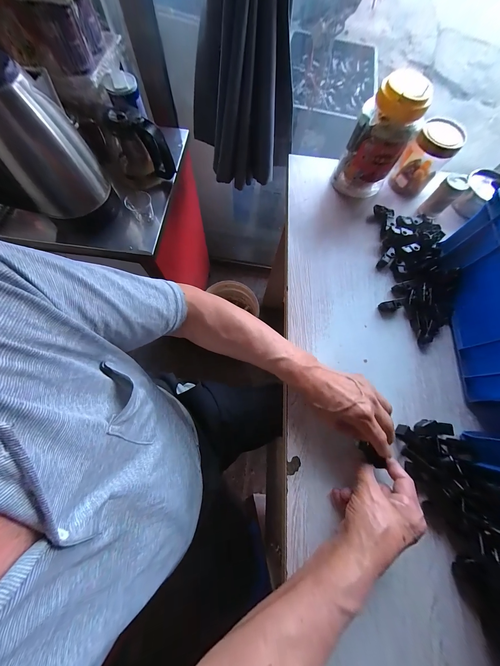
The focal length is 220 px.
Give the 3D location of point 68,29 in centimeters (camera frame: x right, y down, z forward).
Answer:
(-30.7, -51.5, 36.8)

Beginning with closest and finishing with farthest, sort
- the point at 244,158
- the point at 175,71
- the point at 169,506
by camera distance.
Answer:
the point at 169,506 < the point at 244,158 < the point at 175,71

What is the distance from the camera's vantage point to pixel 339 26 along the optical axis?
0.619 metres

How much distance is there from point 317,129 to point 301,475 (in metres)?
1.175

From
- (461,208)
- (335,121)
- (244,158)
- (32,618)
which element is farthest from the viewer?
(335,121)

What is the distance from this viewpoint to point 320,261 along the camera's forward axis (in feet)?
1.472

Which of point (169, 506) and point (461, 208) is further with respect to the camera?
point (461, 208)

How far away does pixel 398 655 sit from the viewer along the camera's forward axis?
0.262 metres

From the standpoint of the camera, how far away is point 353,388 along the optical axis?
0.979 feet

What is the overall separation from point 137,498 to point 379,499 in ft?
0.916

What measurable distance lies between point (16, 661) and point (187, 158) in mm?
888

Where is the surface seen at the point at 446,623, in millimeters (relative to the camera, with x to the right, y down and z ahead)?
(249, 368, 275)

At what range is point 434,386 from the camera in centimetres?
37.6

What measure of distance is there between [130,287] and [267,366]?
21.0 cm

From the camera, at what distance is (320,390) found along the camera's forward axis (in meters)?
0.303

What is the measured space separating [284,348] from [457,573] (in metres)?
0.375

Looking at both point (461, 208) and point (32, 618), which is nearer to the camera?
point (32, 618)

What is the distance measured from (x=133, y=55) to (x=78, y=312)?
764 mm

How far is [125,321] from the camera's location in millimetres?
252

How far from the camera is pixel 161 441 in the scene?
321mm

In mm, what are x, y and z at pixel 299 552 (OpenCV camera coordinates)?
(66, 290, 287)

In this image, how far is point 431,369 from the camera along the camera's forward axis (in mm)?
384

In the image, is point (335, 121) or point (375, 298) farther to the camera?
point (335, 121)
